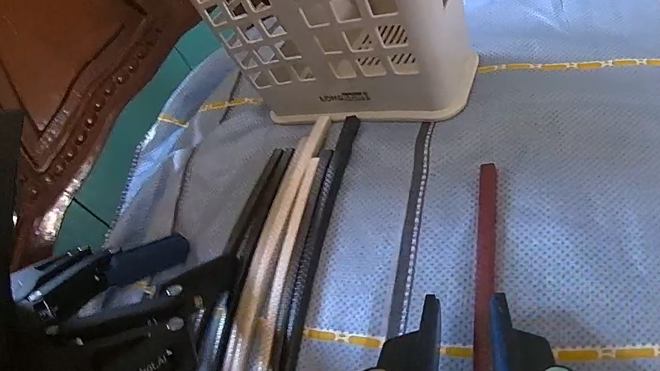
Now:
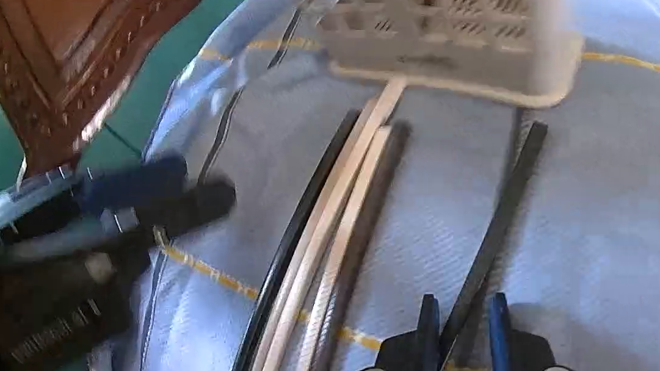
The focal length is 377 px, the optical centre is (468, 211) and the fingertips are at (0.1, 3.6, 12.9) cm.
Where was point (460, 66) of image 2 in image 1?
[370, 96]
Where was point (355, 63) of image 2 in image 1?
[289, 110]
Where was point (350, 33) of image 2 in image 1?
[280, 85]
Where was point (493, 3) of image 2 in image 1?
[381, 38]
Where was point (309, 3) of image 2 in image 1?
[246, 64]
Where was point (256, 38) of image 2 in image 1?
[207, 101]
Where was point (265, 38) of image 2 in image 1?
[214, 100]
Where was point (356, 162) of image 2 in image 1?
[293, 190]
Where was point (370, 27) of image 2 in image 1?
[294, 77]
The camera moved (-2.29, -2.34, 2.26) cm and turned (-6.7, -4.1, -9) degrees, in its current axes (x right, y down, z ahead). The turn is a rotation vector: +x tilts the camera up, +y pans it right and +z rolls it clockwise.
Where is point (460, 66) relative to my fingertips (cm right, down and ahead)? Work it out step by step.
Match in image 1: (370, 96)
Lens distortion: too large to triangulate
Estimated depth ≈ 15.9 cm
Right of the camera ≈ -0.3 cm
Down from the camera ≈ -6.5 cm
Offset = (right, down, depth) - fingertips = (-0.3, -6.5, 15.9) - (0.1, 3.6, 12.9) = (-0.4, -10.1, 3.0) cm
Would the fingertips close on that exact spot? no
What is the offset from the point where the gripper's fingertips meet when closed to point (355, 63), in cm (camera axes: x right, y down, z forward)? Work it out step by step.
Match in image 1: (289, 110)
Lens distortion: too large to triangulate
Estimated depth ≈ 18.1 cm
Right of the camera ≈ -5.9 cm
Down from the camera ≈ -7.8 cm
Offset = (right, down, depth) - fingertips = (-5.9, -7.8, 18.1) - (0.1, 3.6, 12.9) = (-6.0, -11.4, 5.2) cm
Would the fingertips close on that exact spot? no
